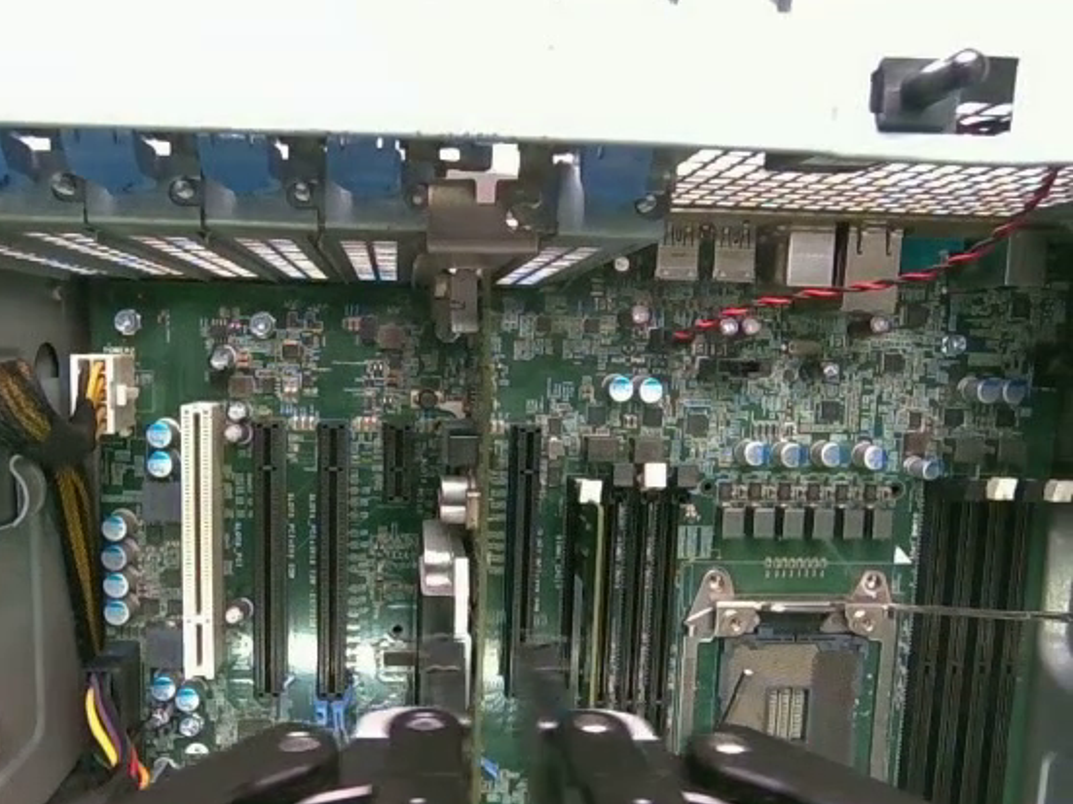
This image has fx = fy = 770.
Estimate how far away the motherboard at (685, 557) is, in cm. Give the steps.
True size ≈ 30.8 cm
Opposite edges: (105, 585), (1023, 541)
Apparent size = √((1023 - 105)² + (585 - 541)²) = 919 px
Distance from the camera = focal length × true size / apparent size = 770 × 30.8 / 919 = 25.8 cm
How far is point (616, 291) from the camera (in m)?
0.25
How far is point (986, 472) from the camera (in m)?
0.26
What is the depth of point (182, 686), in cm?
24.8
